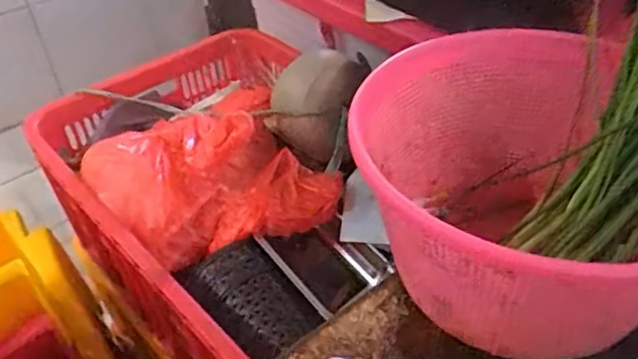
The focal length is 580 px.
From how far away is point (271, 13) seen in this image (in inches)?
39.34

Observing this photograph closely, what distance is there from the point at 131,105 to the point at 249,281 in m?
0.43

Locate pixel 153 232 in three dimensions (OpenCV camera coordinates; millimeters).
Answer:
(-192, 62, 671)

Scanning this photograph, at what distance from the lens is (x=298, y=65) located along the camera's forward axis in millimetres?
830

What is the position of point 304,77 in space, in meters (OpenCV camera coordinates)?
(-0.021, -0.141, 0.801)

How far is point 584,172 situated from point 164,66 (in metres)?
0.81

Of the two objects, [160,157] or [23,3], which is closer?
[160,157]

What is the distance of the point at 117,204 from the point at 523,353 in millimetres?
514

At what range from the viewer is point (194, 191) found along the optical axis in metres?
0.74

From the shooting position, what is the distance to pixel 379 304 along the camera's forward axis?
417 millimetres

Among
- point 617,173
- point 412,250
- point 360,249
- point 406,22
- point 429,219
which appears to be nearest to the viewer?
point 429,219

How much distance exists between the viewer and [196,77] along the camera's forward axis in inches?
40.89

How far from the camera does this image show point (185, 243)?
0.70 metres

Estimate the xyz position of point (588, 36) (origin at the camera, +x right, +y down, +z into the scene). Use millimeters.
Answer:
(200, -106, 430)

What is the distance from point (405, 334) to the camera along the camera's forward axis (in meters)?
0.40

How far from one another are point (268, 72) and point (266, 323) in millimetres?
526

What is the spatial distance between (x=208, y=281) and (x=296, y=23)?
48.1 centimetres

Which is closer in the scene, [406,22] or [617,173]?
[617,173]

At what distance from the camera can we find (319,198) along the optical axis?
28.29 inches

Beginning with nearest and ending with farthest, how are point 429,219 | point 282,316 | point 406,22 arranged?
point 429,219 < point 282,316 < point 406,22

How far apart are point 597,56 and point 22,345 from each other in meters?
0.60

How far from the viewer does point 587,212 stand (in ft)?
1.23

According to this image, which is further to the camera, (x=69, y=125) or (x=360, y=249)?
(x=69, y=125)
